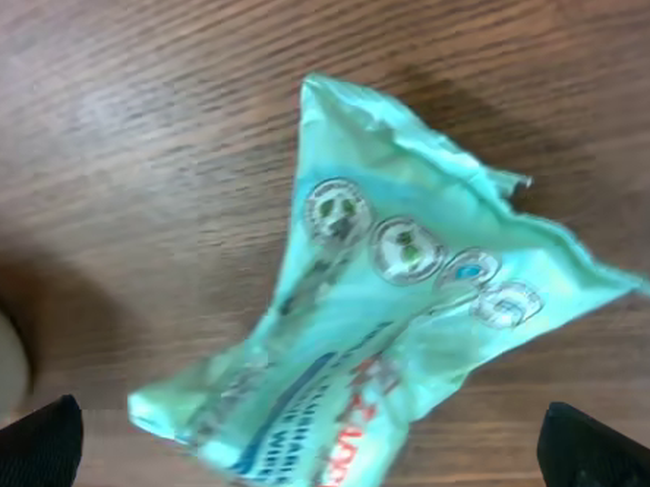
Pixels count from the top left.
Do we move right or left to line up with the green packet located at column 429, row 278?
Right
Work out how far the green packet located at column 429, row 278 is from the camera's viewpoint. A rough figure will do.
10 centimeters
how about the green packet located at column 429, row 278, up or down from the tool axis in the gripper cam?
Up
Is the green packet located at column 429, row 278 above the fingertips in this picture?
Yes
